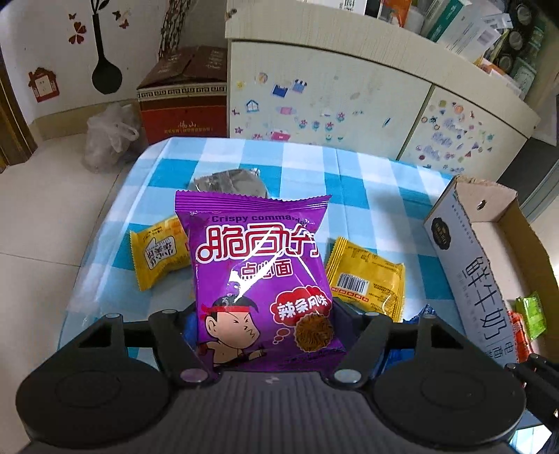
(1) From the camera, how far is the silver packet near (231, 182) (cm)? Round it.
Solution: 26
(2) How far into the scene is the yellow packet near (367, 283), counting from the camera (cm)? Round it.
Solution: 23
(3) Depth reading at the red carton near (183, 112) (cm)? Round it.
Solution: 49
